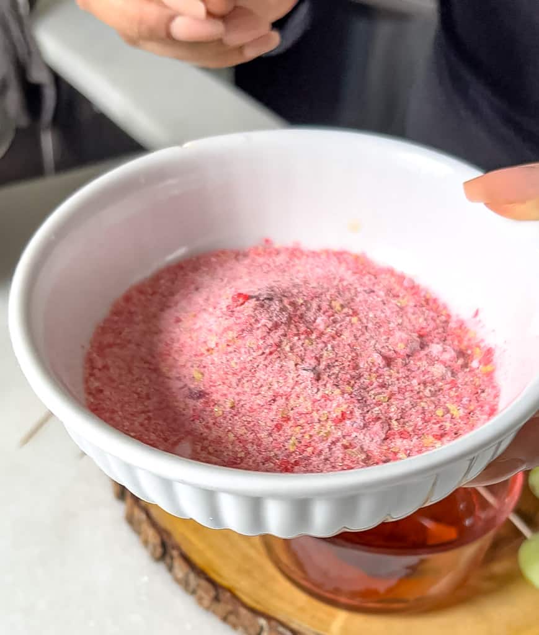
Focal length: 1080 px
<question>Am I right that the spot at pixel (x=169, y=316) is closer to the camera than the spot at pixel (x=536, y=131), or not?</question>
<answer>Yes</answer>
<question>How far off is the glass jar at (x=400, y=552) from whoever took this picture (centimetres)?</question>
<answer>About 34.8cm from the camera.</answer>
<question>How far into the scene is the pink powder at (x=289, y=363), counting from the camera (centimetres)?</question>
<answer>The depth is 32.2cm.</answer>
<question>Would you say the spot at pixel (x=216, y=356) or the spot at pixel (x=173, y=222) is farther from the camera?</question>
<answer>That's the spot at pixel (x=173, y=222).</answer>
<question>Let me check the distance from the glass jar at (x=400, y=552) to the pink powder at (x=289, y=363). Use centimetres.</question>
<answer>Just about 7.7cm.</answer>
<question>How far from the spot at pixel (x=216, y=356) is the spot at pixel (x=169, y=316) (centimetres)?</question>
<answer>They're about 3.6cm apart.</answer>
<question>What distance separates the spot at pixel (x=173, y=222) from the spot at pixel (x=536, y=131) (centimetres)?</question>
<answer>Straight line: 17.8cm.</answer>
